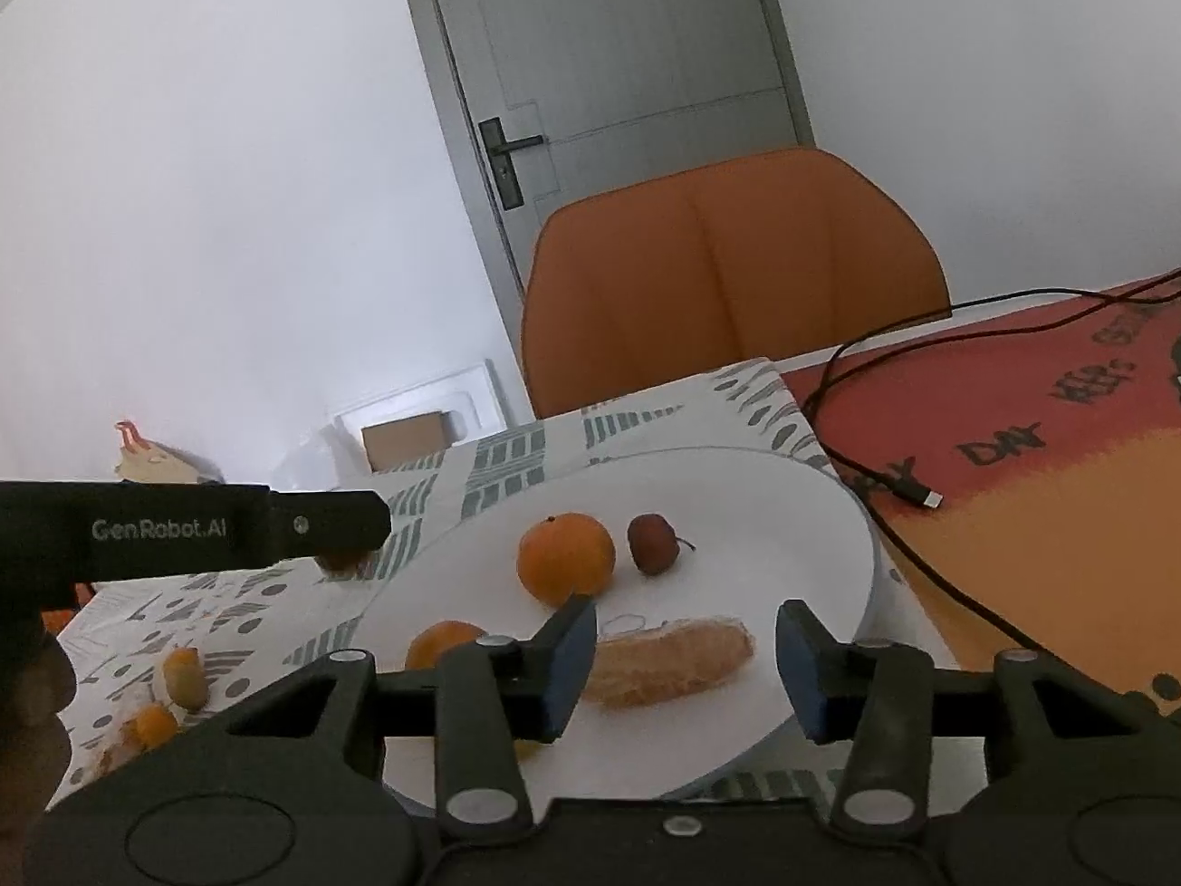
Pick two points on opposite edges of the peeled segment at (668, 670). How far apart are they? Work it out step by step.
True size ~ 2.5 cm
Edge pixels: (660, 626), (675, 701)
Size in pixels = sqrt((675 - 660)**2 + (701 - 626)**2) = 76 px
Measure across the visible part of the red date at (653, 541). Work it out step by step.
True size ~ 2.7 cm
Edge pixels: (642, 514), (665, 571)
Size in pixels = sqrt((665 - 642)**2 + (571 - 514)**2) = 61 px
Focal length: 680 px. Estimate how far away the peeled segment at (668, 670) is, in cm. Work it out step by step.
Depth = focal length * true size / size in pixels = 680 * 2.5 / 76 = 22.4 cm
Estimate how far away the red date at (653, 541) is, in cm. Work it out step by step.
Depth = focal length * true size / size in pixels = 680 * 2.7 / 61 = 30.1 cm
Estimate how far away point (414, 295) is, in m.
1.609
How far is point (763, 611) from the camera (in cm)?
24.4
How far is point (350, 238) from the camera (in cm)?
152.6
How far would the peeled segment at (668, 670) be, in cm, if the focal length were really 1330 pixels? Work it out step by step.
Depth = focal length * true size / size in pixels = 1330 * 2.5 / 76 = 43.8 cm
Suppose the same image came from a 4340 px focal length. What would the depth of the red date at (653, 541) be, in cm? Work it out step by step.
Depth = focal length * true size / size in pixels = 4340 * 2.7 / 61 = 192.1 cm
